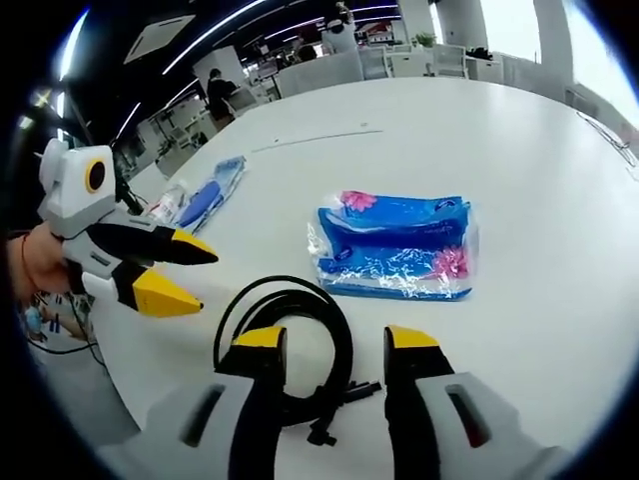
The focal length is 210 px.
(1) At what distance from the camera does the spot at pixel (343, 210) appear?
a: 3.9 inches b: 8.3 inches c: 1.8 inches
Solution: b
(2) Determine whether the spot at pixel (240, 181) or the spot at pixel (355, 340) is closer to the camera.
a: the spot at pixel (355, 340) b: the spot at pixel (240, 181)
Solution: a
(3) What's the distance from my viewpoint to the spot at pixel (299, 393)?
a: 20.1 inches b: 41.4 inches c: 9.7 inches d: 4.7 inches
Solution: d
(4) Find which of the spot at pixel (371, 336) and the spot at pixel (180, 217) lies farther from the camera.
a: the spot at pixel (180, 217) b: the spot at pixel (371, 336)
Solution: a
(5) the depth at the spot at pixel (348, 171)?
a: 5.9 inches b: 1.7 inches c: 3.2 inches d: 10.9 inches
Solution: d
